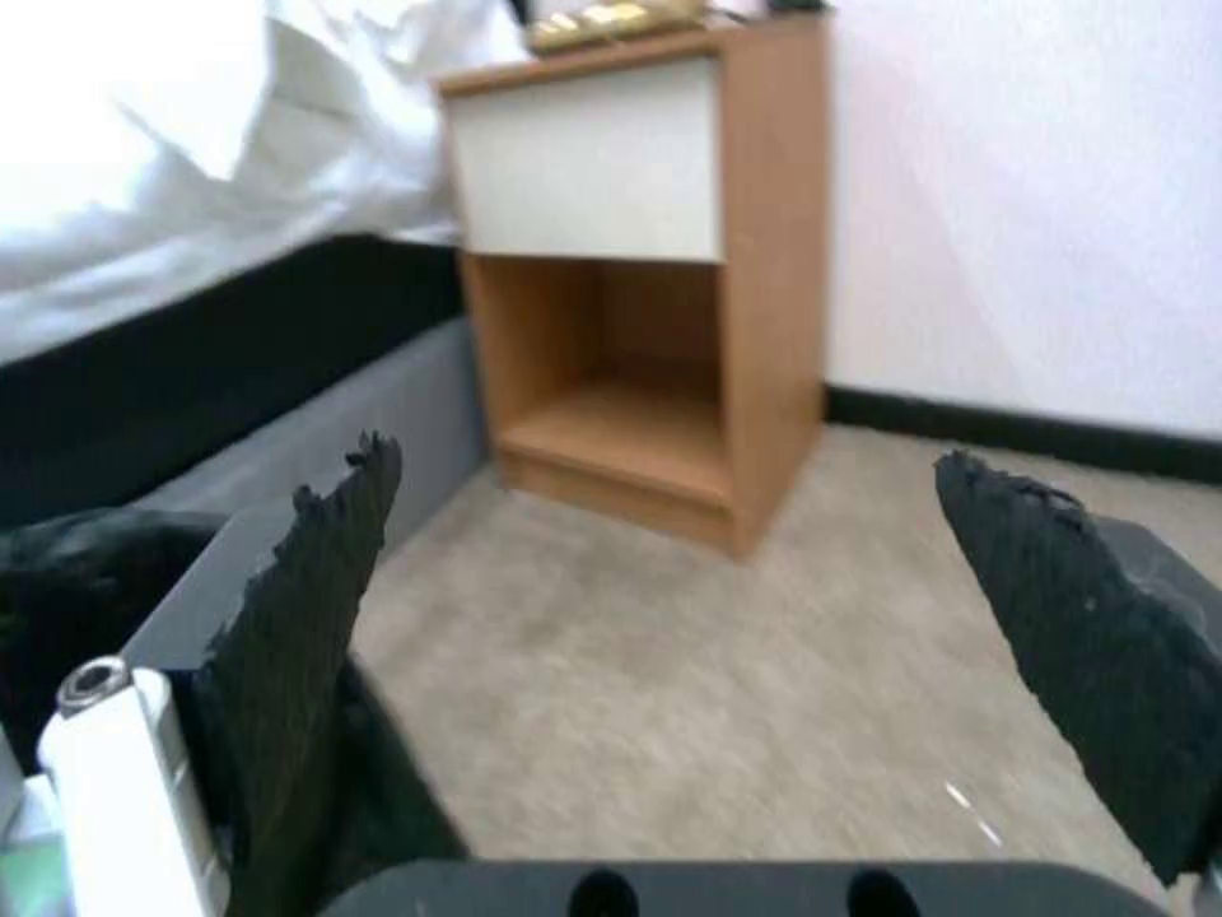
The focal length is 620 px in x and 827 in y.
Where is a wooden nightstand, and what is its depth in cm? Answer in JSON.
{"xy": [637, 292], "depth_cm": 107.7}
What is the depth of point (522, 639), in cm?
69.1
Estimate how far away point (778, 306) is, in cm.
74.6
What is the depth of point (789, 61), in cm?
69.5
